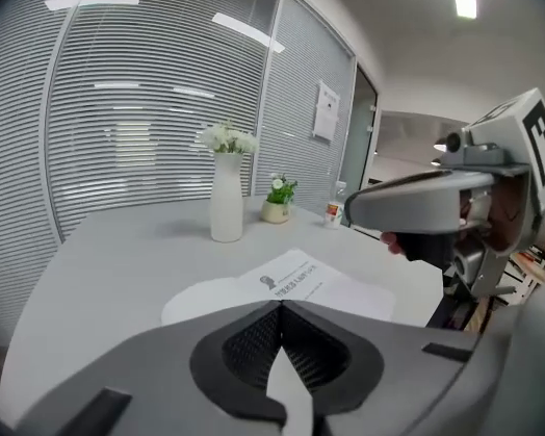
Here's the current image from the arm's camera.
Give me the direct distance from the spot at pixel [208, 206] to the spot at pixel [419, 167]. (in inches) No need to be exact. 214 in.
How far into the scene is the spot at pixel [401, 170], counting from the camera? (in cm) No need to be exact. 373 cm.
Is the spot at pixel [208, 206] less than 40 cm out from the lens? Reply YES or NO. NO.
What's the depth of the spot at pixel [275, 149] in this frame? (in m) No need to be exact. 1.05 m.
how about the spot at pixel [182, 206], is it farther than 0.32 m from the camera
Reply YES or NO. YES.
